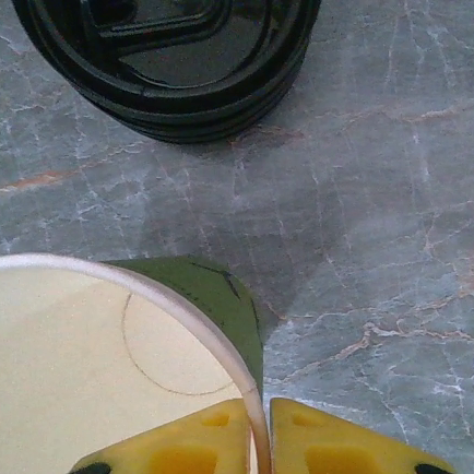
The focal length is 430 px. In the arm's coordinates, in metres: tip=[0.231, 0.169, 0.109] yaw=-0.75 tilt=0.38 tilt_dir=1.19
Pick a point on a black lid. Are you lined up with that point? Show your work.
Black lid: pixel (185, 70)
Spot straight below the gripper: (292, 318)
Error right in the picture ≈ -0.036 m
Error up in the picture ≈ 0.094 m
Picture right, in the arm's axes = (cos(yaw), sin(yaw)) = (cos(-0.75), sin(-0.75)) = (0.732, -0.682)
Picture up, in the arm's axes = (-sin(yaw), cos(yaw)) = (0.682, 0.732)
Move = error right × picture right + error up × picture up = -0.036 × (0.732, -0.682) + 0.094 × (0.682, 0.732) = (0.038, 0.093) m
Goal = tip + move = (0.231, 0.169) + (0.038, 0.093) = (0.269, 0.262) m
Length of the move = √(0.038² + 0.093²) = 0.100 m
Lined up (within 0.02 m)? 0.100 ≥ 0.02, so no
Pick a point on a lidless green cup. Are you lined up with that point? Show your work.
Lidless green cup: pixel (46, 357)
Spot straight below the gripper: (292, 318)
Error right in the picture ≈ -0.072 m
Error up in the picture ≈ 0.001 m
Picture right, in the arm's axes = (cos(yaw), sin(yaw)) = (cos(-0.75), sin(-0.75)) = (0.732, -0.682)
Picture up, in the arm's axes = (-sin(yaw), cos(yaw)) = (0.682, 0.732)
Move = error right × picture right + error up × picture up = -0.072 × (0.732, -0.682) + 0.001 × (0.682, 0.732) = (-0.052, 0.050) m
Goal = tip + move = (0.231, 0.169) + (-0.052, 0.050) = (0.179, 0.219) m
Length of the move = √((-0.052)² + 0.050²) = 0.072 m
Lined up (within 0.02 m)? 0.072 ≥ 0.02, so no
